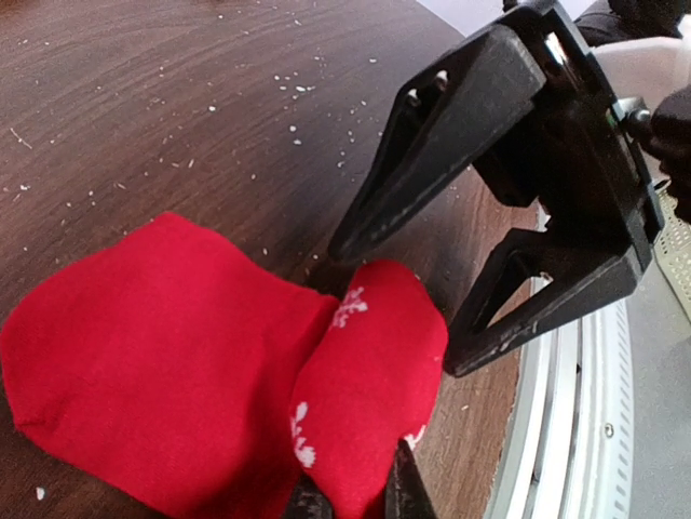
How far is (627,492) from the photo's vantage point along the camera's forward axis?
0.163m

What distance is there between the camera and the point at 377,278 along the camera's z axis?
4.20 inches

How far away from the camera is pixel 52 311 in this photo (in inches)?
2.82

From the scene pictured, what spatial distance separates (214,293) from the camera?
0.100 metres

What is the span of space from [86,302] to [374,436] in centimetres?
7.9

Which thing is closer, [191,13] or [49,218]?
[49,218]

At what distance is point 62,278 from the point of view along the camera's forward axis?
3.02 inches

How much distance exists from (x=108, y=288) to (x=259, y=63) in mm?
165

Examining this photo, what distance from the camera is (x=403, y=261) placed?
0.531ft

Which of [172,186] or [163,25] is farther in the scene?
[163,25]

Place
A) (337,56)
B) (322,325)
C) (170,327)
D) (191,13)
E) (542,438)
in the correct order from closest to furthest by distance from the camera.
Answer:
1. (170,327)
2. (322,325)
3. (542,438)
4. (191,13)
5. (337,56)

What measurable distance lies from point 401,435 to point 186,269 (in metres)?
0.074

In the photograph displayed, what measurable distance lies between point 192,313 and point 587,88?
0.137 m

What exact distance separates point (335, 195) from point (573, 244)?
10.3 cm

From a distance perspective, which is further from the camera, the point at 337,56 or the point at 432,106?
the point at 337,56

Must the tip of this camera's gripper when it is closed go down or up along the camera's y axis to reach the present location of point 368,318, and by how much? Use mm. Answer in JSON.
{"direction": "up", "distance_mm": 39}

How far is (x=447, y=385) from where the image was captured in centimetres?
14.0

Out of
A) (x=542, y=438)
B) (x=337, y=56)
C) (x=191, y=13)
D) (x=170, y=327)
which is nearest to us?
(x=170, y=327)

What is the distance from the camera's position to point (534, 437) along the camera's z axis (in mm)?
151

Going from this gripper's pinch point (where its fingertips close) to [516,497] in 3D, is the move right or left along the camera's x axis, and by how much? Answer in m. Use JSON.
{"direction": "right", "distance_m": 0.070}

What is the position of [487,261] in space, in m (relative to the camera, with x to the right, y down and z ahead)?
(0.058, -0.004, 0.154)

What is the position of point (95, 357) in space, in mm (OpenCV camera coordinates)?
(-64, 21, 72)

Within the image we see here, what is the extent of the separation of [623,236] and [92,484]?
180 mm

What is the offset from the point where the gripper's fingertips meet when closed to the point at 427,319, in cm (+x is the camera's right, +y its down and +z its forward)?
(2.0, -3.8, 1.2)

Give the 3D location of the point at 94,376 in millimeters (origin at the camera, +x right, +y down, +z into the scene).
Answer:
(-64, 26, 70)

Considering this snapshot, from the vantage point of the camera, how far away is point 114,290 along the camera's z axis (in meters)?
0.081

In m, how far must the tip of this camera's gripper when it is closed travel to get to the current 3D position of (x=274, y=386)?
0.031
